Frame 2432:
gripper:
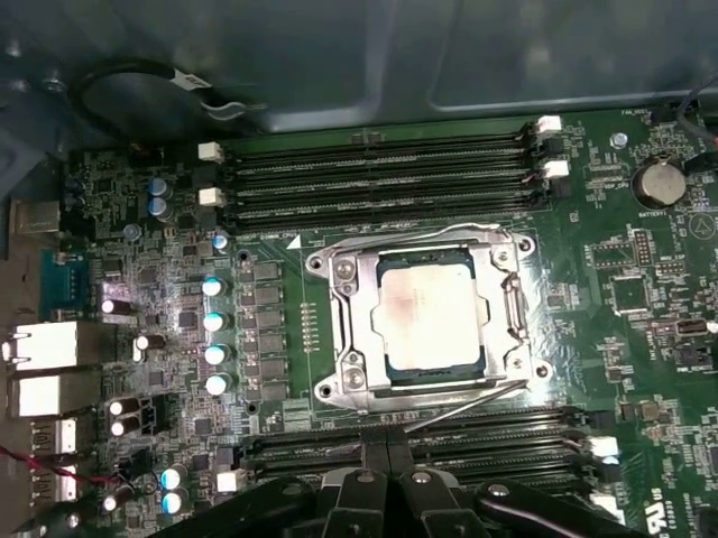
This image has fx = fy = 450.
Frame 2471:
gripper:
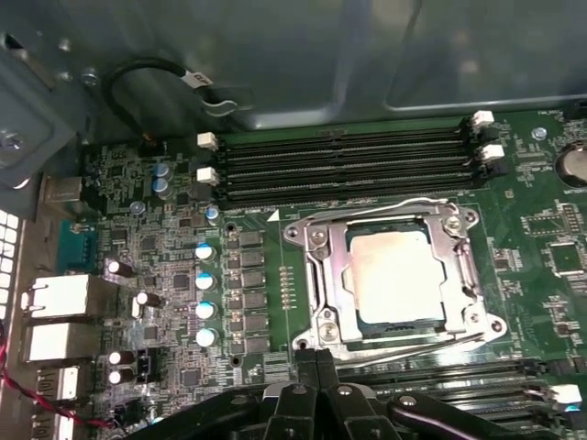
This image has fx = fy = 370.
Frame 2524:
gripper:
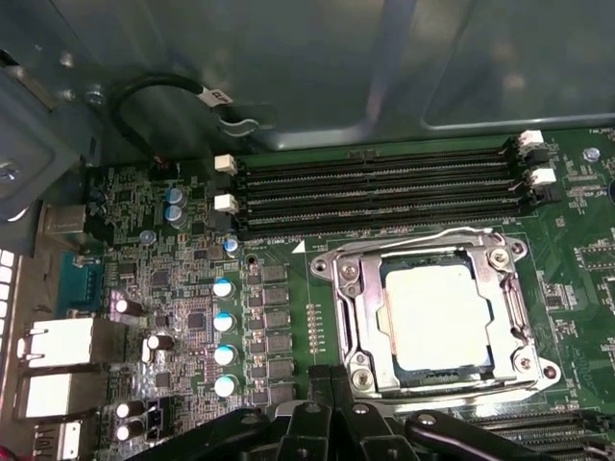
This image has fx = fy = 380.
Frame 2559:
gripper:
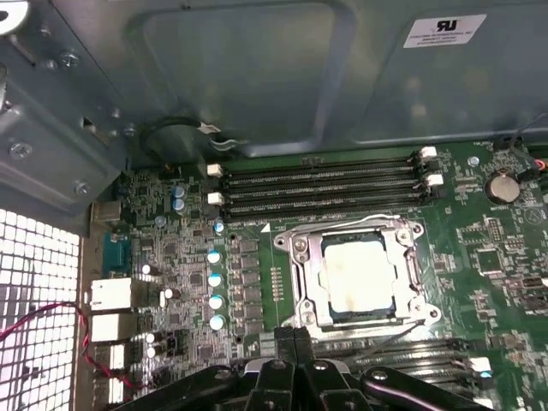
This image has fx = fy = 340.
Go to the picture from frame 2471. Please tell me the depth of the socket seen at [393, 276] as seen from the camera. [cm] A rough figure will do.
17cm

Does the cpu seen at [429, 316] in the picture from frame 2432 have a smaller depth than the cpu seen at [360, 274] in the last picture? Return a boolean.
True

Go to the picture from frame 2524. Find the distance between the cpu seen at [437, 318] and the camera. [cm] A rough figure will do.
16cm

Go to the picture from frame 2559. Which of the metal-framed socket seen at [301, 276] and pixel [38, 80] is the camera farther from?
The metal-framed socket seen at [301, 276]

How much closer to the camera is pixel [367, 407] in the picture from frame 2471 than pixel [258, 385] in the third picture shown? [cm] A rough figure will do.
6cm

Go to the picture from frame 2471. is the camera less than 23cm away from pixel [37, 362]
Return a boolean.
True

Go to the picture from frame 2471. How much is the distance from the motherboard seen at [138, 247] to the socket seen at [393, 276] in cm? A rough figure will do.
13cm

